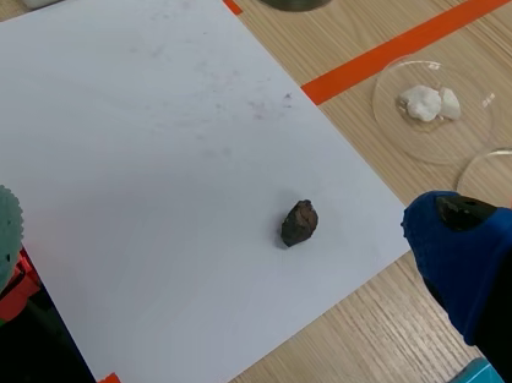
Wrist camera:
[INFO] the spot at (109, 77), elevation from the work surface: 0 inches
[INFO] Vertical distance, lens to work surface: 11 inches
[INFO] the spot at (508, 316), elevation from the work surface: 8 inches
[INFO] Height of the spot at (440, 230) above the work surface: 7 inches
